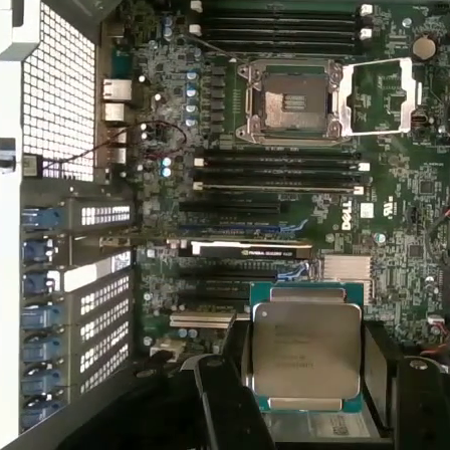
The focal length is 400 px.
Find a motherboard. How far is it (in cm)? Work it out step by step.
Pixel: (289, 151)
Opposite edges: (128, 176), (448, 176)
Apparent size = 448 - 128 = 320 px
True size ≈ 29.1 cm
Distance = focal length · true size / apparent size = 400 · 29.1 / 320 = 36.4 cm
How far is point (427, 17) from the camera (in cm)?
35.5
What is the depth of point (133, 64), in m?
0.356
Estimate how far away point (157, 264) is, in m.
0.364
